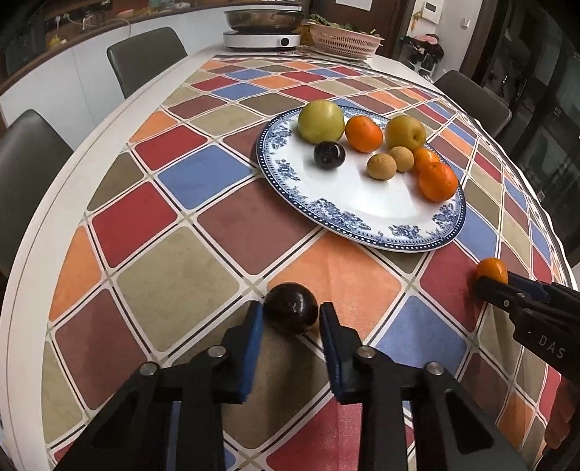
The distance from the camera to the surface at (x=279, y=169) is 184 millimetres.
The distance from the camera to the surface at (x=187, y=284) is 135 millimetres.
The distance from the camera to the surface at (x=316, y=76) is 387 millimetres.
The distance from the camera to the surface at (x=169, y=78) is 372 millimetres.
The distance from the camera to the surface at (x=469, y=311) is 138 millimetres.
